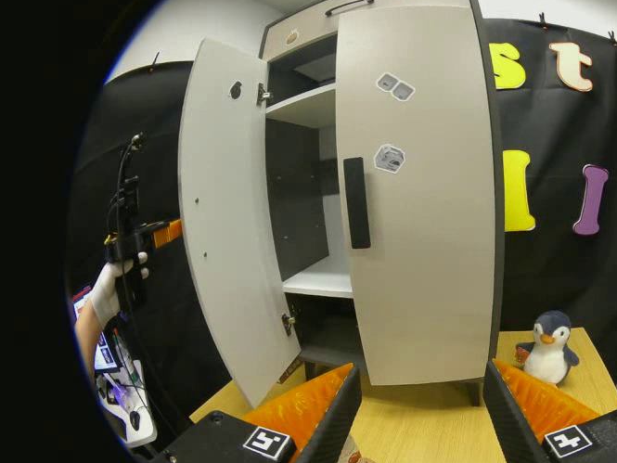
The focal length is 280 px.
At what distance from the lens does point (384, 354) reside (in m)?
0.471

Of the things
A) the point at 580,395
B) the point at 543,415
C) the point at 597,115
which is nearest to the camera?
the point at 543,415

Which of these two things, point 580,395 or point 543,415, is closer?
point 543,415

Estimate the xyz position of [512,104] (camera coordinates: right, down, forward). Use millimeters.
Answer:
(594, -527, 649)

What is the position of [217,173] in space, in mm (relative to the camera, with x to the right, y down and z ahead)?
(-188, -128, 505)

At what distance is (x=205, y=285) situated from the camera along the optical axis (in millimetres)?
472

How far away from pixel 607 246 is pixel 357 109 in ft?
3.053

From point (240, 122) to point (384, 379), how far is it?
678 millimetres

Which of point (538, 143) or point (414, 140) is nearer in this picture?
point (414, 140)

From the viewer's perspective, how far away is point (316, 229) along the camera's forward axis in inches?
29.93

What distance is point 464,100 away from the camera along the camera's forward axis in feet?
1.123

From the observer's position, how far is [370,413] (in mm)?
501

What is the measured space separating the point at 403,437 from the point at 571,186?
37.61 inches

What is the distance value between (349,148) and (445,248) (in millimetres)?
237

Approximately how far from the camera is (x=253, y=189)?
1.928 ft

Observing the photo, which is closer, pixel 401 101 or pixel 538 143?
pixel 401 101

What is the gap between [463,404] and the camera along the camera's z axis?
0.433 metres

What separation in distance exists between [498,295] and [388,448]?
0.415 meters

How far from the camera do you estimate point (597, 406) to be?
8.08 inches

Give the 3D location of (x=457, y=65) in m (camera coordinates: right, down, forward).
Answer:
(0.195, -0.329, 0.331)

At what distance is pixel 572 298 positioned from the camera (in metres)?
0.616

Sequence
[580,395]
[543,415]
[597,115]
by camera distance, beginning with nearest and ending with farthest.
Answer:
[543,415] → [580,395] → [597,115]

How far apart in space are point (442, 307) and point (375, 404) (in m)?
0.349
